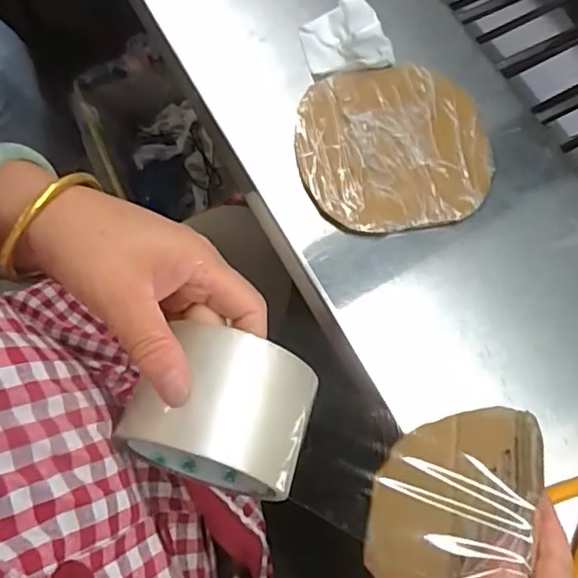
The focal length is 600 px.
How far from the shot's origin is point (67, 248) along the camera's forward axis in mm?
265

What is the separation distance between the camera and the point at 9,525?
22.8 centimetres

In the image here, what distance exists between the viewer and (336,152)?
1.570 feet

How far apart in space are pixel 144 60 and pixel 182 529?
0.767m

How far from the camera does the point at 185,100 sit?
0.961 meters

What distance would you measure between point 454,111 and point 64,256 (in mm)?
354

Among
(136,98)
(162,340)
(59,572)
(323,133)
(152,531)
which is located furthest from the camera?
(136,98)

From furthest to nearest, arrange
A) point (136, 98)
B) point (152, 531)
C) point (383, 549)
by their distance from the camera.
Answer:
point (136, 98) > point (383, 549) > point (152, 531)

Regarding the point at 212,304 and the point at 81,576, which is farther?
the point at 212,304

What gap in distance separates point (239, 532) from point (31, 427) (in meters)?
0.241

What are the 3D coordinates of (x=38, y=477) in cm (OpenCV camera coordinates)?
(-10.1, 7.6, 24.2)

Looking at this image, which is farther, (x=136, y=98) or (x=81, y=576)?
(x=136, y=98)

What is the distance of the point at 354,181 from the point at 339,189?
13 mm

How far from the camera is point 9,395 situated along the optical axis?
243mm

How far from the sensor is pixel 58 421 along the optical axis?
258 millimetres

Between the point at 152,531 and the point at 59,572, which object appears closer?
the point at 59,572

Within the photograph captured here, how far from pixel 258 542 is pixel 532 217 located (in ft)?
1.077

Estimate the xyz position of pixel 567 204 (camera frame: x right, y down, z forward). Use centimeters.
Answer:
(22.6, -6.9, 48.7)

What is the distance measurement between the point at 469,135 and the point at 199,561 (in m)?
0.378

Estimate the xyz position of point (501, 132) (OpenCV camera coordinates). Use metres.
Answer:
(0.179, -0.131, 0.505)

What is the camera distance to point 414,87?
1.639 ft

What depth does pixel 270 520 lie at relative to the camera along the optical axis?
1050 millimetres

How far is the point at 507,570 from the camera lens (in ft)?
0.898
